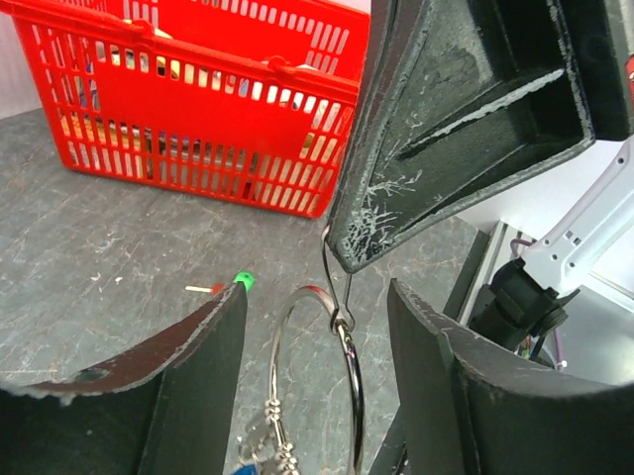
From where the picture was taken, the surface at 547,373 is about 8 centimeters away.
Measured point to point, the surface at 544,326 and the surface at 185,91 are 51 centimeters apart.
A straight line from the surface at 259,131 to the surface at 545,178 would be 52 centimeters long.
